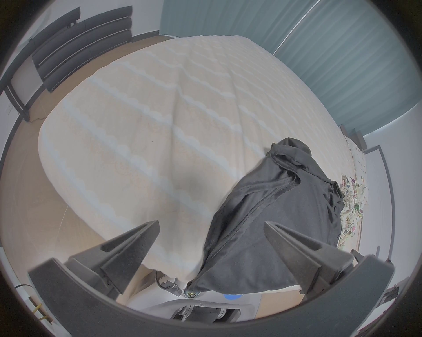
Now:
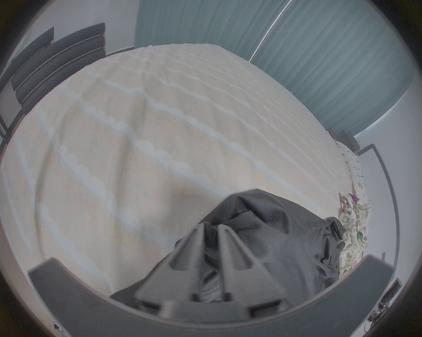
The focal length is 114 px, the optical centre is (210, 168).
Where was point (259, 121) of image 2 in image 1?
[289, 107]
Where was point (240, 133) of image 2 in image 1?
[281, 112]
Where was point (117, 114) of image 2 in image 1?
[220, 87]
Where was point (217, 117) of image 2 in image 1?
[269, 101]
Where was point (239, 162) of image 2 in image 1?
[283, 127]
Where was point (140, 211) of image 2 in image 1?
[250, 136]
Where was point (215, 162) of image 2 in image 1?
[274, 124]
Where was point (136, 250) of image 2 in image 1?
[251, 154]
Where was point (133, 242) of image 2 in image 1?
[249, 150]
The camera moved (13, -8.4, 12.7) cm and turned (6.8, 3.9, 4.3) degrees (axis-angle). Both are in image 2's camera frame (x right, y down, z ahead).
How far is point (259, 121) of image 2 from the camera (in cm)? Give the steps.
Match in image 1: (289, 107)
Lens distortion: too large to triangulate
Depth by eye ≈ 24.5 cm
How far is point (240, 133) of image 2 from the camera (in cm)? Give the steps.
Match in image 1: (281, 112)
Lens distortion: too large to triangulate
Depth by eye ≈ 19.9 cm
